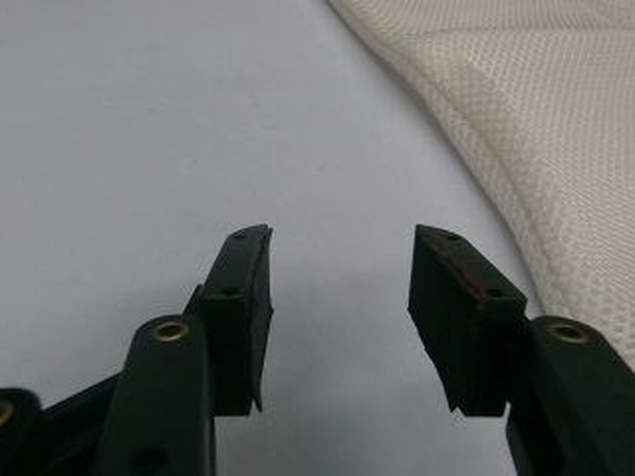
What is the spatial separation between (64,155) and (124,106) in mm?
36

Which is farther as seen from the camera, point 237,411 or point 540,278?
point 540,278

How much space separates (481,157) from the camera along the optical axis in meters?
0.186

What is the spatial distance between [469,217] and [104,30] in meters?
0.200

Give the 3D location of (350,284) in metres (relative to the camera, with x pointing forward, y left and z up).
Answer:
(0.146, -0.011, -0.016)

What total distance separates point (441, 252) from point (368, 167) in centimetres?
9.6

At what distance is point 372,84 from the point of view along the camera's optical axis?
0.215 meters

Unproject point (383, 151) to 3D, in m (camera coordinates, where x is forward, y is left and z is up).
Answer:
(0.187, -0.028, 0.037)

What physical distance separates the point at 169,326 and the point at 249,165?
0.365 ft

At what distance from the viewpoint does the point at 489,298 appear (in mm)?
74

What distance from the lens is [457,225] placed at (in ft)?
0.550

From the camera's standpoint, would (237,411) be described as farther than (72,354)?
No

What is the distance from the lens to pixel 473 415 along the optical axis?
79mm

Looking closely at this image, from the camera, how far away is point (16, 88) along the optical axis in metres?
0.182

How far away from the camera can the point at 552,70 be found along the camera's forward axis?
8.80 inches

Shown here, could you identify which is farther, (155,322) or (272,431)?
(272,431)

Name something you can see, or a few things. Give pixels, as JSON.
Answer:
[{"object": "mesh bag", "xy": [594, 149]}]

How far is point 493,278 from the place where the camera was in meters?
0.080
